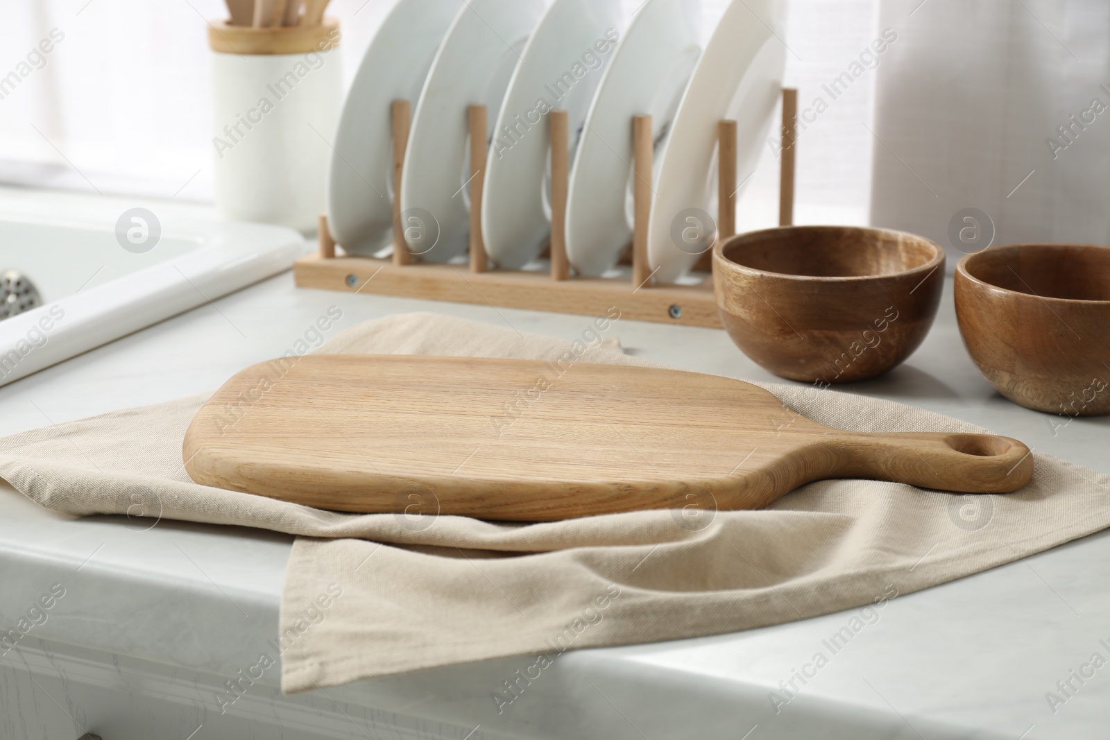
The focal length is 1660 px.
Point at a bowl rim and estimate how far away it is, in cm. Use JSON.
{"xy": [780, 275], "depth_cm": 87.9}
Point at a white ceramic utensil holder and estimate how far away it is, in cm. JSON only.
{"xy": [273, 118], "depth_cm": 120.4}
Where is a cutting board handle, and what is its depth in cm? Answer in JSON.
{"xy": [938, 460], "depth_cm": 79.1}
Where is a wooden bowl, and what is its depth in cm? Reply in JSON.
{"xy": [828, 297], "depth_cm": 87.7}
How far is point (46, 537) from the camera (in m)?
0.773
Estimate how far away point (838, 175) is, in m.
1.172
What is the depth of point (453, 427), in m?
0.827
